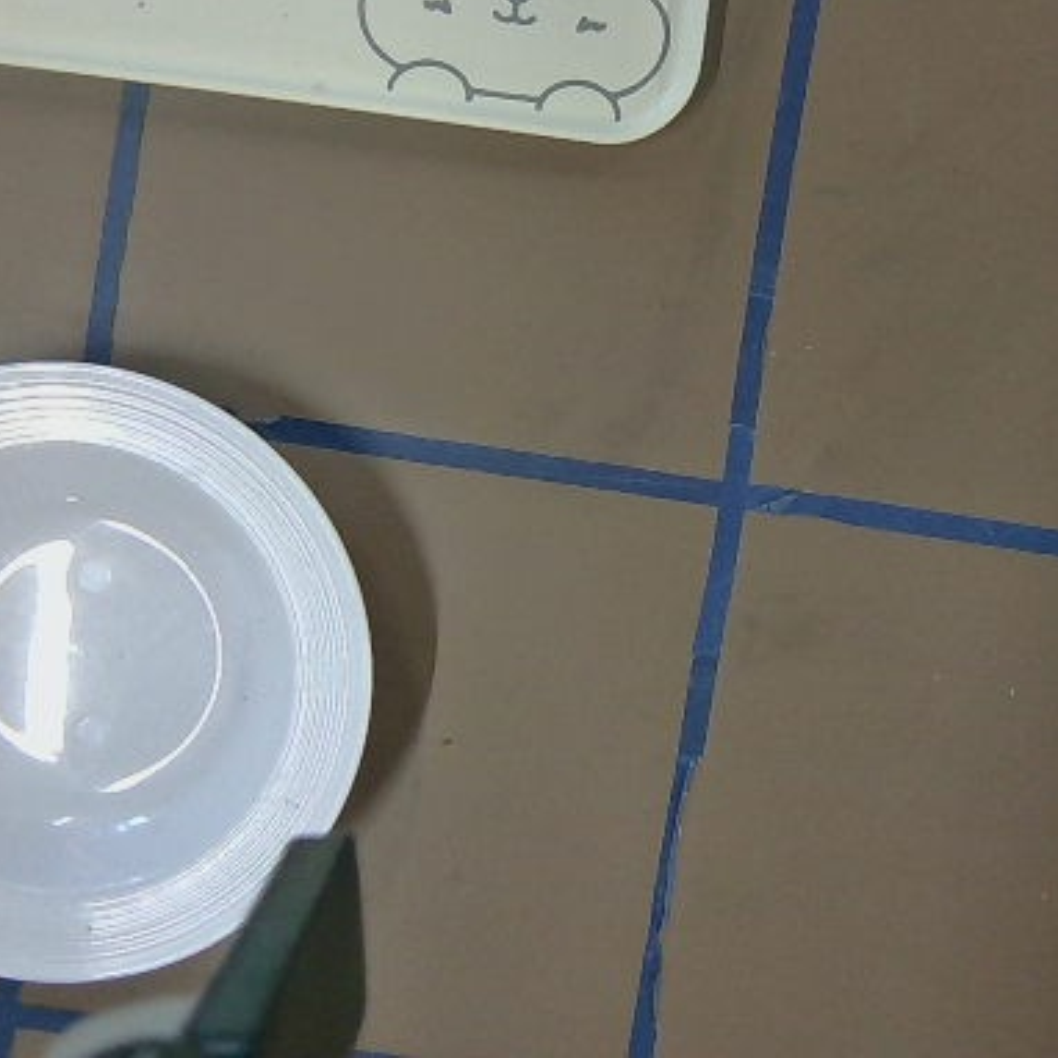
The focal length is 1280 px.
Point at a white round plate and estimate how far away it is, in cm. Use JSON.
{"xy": [67, 649], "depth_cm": 48.3}
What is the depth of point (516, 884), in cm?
49.5
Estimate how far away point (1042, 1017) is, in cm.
50.2
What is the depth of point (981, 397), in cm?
49.2
